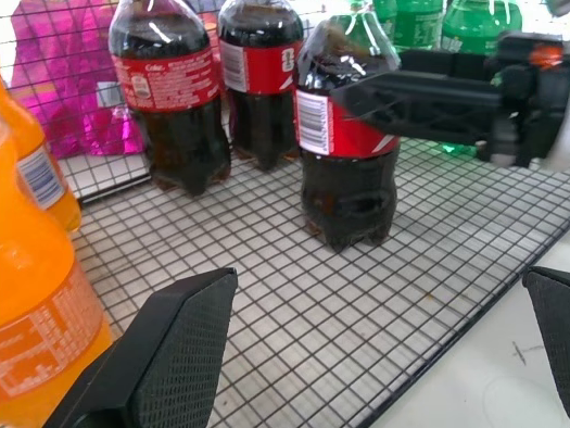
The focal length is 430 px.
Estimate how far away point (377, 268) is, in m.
0.261
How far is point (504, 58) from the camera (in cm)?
19.8
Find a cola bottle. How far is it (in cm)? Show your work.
Pixel: (166, 71)
Endpoints: (126, 100), (218, 73)
Apparent span = √((218 − 126)² + (100 − 73)²) = 96 px
Real span ≈ 6.0 cm
Depth = focal length × real span / apparent span = 430 × 6.0 / 96 = 26.9 cm
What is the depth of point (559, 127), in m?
0.183
